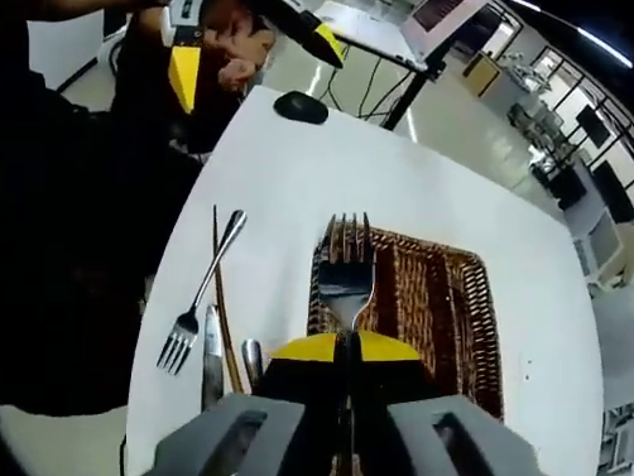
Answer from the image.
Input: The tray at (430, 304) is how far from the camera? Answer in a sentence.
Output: The range from the camera to the tray at (430, 304) is 33.2 centimetres.
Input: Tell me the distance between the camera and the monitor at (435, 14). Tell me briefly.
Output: The monitor at (435, 14) is at a depth of 41.2 centimetres.
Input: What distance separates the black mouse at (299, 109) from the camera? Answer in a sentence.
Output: The black mouse at (299, 109) has a depth from the camera of 43.1 centimetres.
